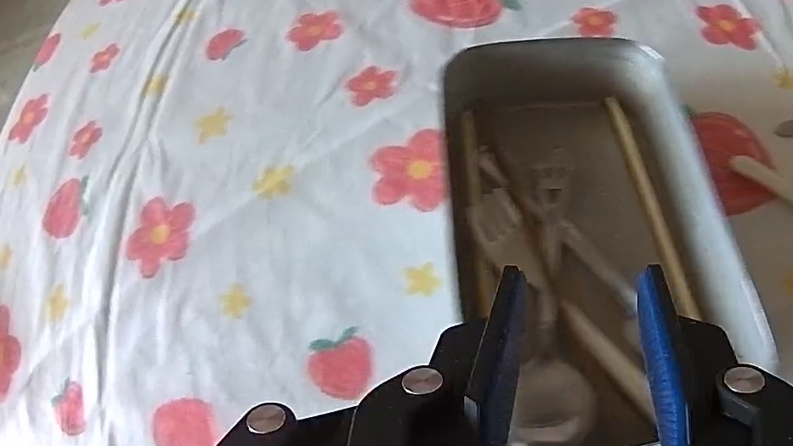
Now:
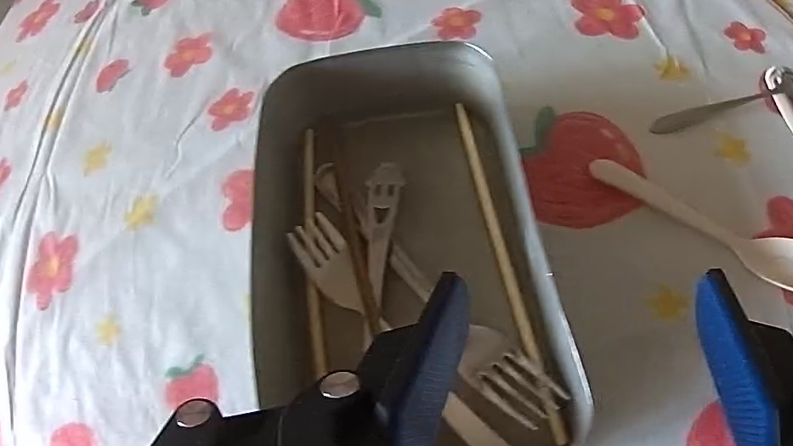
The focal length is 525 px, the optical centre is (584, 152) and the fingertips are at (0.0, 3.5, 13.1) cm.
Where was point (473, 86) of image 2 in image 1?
[633, 81]
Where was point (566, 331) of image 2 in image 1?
[752, 296]
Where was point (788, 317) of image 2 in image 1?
out of view
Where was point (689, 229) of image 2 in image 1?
out of view
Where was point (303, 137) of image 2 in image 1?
[461, 118]
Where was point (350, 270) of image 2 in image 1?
[527, 248]
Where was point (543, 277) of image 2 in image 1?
[722, 252]
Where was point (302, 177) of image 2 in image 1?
[462, 156]
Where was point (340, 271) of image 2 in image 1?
[516, 248]
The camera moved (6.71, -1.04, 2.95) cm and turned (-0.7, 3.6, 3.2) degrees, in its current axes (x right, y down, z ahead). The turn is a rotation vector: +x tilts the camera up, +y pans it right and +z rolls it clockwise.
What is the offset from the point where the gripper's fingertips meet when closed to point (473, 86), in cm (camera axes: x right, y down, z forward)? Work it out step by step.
Same point in image 1: (633, 81)
Lens distortion: small
Without the rotation = (633, 81) rotated by (0.7, -3.6, -3.2) degrees = (596, 73)
Shift in x = 596 - 473 = 123 px
Pixels from centre = 596 - 584 = 12 px
Depth = (focal length * move right - pixels from centre * move ahead) / shift = (525 * 6.71 - 12 * 2.95) / 123 = (3522.75 - 35.4) / 123 = 3487.35 / 123 = 28.4 cm
Right of the camera = (x - centre x) * depth / focal length = (473 - 584) * 28.4 / 525 = -6.0 cm
Down from the camera = (y - centre y) * depth / focal length = (86 - 152) * 28.4 / 525 = -3.6 cm
From the fingertips = (right, down, depth) - fingertips = (-6.0, -3.6, 28.4) - (0.0, 3.5, 13.1) = (-6.0, -7.1, 15.3) cm
Between the fingers? no
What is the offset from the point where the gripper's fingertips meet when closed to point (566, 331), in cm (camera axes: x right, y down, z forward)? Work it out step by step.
Same point in image 1: (752, 296)
Lens distortion: too large to triangulate
Depth by eye ~ 18.4 cm
Right of the camera ~ -0.6 cm
Down from the camera ~ 6.6 cm
From the fingertips = (right, down, depth) - fingertips = (-0.6, 6.6, 18.4) - (0.0, 3.5, 13.1) = (-0.6, 3.1, 5.3) cm
Between the fingers? no
